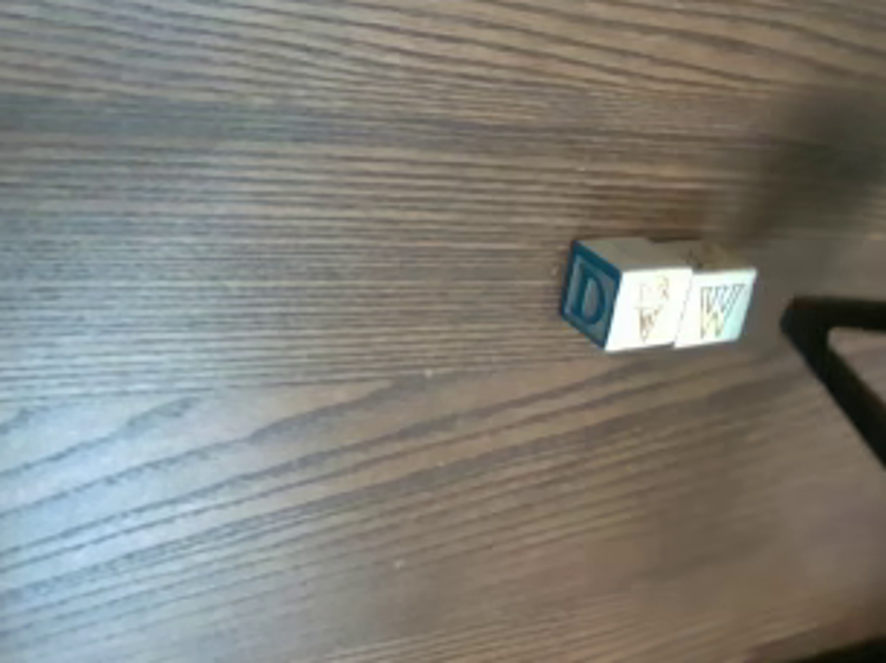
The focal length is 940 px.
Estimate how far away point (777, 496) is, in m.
0.450
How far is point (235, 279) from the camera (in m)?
0.281
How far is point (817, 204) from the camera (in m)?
0.376
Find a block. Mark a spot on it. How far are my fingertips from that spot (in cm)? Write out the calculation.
Where the fingertips would meet: pixel (393, 633), depth: about 9.5 cm
Block: pixel (626, 273), depth: about 30.6 cm
Ahead = object depth - fingertip depth = 30.6 - 9.5 = 21.1 cm
Right of the fingertips: about 7.4 cm
Down from the fingertips: about -4.2 cm
Straight-line distance = sqrt(ahead^2 + right^2 + down^2) = sqrt(21.1^2 + 7.4^2 + (-4.2)^2) = 22.8 cm
